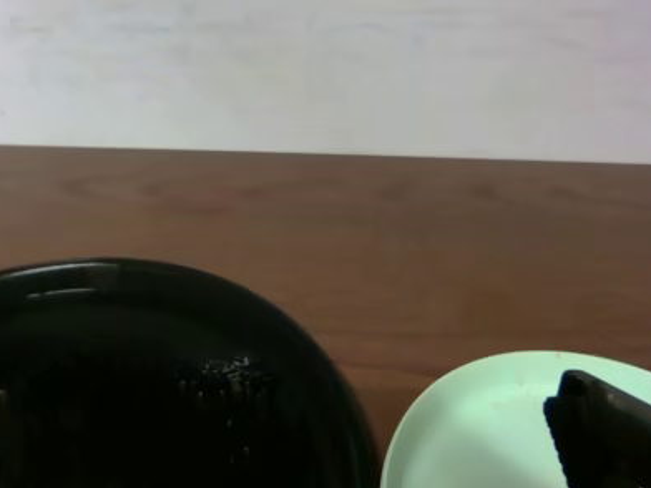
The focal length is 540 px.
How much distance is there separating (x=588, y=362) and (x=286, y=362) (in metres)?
0.165

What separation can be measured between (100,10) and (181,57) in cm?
9.8

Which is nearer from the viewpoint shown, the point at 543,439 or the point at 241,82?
the point at 543,439

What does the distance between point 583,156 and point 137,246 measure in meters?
0.478

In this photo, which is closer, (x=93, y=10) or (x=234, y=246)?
(x=234, y=246)

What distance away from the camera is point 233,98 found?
58.7cm

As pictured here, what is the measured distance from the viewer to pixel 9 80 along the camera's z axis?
590 mm

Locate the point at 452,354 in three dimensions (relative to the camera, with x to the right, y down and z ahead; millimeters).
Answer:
(78, 69, 349)

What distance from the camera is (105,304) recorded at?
0.369 meters

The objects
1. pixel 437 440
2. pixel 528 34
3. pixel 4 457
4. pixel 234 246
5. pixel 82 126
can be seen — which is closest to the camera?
pixel 4 457

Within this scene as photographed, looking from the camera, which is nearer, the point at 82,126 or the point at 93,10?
the point at 93,10

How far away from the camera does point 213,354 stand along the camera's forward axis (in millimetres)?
330

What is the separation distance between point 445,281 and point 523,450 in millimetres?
154

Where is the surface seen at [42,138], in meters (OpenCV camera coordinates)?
(-0.349, -0.130, 0.627)

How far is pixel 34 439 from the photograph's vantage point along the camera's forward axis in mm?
274

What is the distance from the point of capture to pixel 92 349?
33.2cm

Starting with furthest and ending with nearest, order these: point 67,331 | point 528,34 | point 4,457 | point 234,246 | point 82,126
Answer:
1. point 82,126
2. point 528,34
3. point 234,246
4. point 67,331
5. point 4,457

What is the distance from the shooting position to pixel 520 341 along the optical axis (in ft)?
1.191

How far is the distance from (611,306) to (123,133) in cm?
52.0

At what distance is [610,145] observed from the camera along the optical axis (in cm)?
60.1

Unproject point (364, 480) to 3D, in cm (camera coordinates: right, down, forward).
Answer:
(1.8, 11.2, 26.2)

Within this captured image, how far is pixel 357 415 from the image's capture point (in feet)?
0.963

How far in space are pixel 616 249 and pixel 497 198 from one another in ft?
0.373
